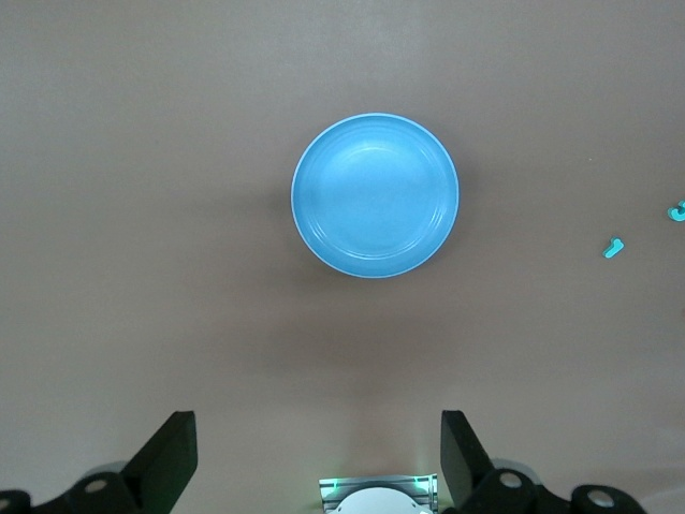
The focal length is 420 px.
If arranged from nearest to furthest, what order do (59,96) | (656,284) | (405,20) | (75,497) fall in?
(75,497)
(405,20)
(59,96)
(656,284)

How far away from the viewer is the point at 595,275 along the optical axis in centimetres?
54.4

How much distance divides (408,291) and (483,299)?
10.3 centimetres

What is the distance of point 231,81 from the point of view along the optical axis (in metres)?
0.47

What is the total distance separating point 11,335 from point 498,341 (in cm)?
69.3

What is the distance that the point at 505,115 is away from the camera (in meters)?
0.48

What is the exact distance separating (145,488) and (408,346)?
499 millimetres

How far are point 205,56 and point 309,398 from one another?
18.67 inches

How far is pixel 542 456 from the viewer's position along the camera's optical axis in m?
0.65

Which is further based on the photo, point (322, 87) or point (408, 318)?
point (408, 318)

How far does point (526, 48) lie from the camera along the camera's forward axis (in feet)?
1.49

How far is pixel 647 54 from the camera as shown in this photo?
455 mm

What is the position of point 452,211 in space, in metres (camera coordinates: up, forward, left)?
(0.054, 0.495, -0.131)

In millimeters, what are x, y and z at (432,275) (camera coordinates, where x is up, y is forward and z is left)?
(-24, 548, -118)

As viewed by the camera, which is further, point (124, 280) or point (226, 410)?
point (226, 410)

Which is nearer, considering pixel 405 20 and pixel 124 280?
pixel 405 20

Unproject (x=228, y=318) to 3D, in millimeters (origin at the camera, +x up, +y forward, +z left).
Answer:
(-85, 575, 158)

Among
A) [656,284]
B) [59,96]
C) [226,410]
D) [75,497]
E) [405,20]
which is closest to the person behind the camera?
[75,497]

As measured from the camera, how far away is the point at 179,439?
5.34 inches

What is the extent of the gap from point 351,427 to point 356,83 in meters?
0.49

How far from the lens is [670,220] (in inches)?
20.37

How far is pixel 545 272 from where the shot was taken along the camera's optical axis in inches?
21.40

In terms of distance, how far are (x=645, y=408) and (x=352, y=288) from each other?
1.592ft
